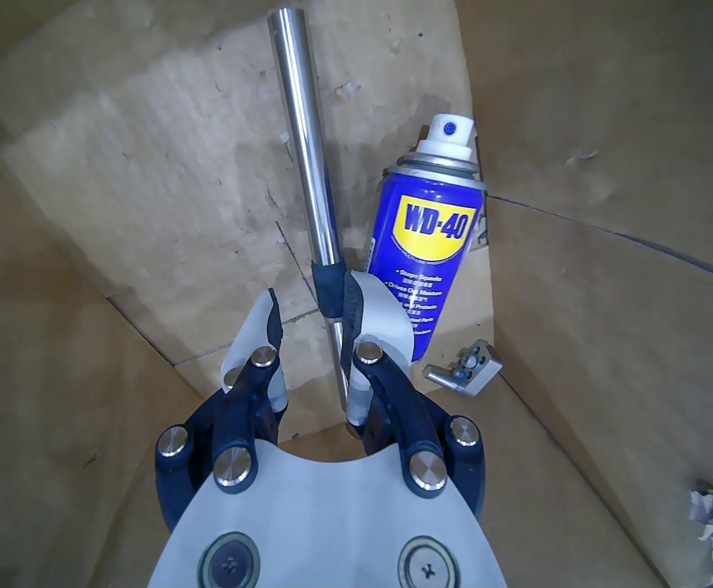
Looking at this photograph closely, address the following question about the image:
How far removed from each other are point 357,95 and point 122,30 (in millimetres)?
101

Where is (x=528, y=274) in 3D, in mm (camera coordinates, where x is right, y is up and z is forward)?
(94, 5, 131)

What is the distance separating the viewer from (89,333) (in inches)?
5.36

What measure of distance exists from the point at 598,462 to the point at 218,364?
0.23 m

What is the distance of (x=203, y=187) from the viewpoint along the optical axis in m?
0.13

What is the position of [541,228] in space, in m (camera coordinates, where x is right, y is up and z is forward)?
(0.086, 0.025, 0.112)

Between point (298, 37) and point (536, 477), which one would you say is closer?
point (298, 37)

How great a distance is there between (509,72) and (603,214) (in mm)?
64

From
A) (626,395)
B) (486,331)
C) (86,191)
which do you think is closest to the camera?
(626,395)

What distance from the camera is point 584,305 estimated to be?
103 millimetres

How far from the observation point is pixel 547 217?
106 mm

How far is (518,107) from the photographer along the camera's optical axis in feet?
0.32

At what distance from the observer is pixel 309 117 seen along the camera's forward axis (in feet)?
0.36

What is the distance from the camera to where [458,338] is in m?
0.19

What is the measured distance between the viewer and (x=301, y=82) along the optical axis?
104mm

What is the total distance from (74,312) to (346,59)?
0.18 metres

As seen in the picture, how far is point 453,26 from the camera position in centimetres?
10.9

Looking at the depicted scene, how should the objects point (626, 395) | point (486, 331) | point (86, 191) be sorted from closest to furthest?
point (626, 395), point (86, 191), point (486, 331)

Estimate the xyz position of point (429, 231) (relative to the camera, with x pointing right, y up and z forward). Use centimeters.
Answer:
(3.5, 2.2, 10.9)

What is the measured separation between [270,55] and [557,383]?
0.21 m

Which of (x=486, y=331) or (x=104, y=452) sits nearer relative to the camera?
(x=104, y=452)

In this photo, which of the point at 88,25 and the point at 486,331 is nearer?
the point at 88,25

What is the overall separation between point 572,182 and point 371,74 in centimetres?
9.4
